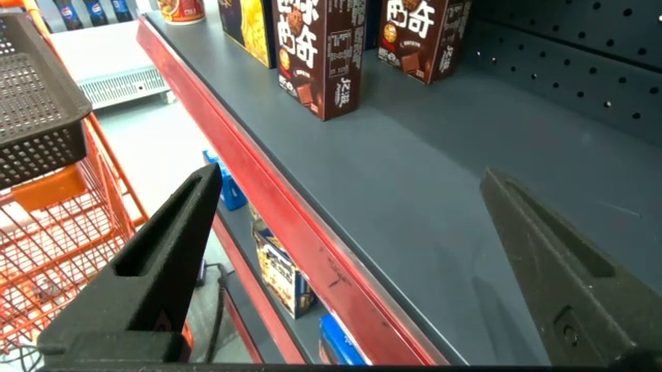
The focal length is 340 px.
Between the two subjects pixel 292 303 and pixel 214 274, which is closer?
pixel 292 303

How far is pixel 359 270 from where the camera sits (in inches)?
9.32

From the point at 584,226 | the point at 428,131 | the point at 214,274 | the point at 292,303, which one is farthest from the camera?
the point at 214,274

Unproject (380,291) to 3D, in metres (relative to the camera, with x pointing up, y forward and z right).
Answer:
(-0.071, 0.225, 0.033)

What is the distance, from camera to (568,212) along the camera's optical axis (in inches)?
10.64

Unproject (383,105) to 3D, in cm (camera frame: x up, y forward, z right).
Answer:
(8.9, 38.0, 5.9)

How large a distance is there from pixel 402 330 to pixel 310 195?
0.124 metres

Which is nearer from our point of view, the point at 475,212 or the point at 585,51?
the point at 475,212

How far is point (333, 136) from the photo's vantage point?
337 mm

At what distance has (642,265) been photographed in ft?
0.779

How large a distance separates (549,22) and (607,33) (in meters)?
0.055

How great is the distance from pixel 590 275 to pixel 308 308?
56.1 cm

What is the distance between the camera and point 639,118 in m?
0.330

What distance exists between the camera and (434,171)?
0.302m

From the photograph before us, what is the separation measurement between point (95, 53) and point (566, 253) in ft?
6.659

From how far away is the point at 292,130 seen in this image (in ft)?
1.121

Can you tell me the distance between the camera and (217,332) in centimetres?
102.5

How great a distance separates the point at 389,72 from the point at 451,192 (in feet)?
0.706

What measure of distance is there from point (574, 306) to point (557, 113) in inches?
14.75

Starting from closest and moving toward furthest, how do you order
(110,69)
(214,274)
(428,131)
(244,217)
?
(428,131) → (244,217) → (214,274) → (110,69)

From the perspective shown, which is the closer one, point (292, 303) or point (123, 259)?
point (123, 259)

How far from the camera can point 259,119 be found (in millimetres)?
354

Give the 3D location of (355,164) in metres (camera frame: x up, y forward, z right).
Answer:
(0.018, 0.307, 0.022)
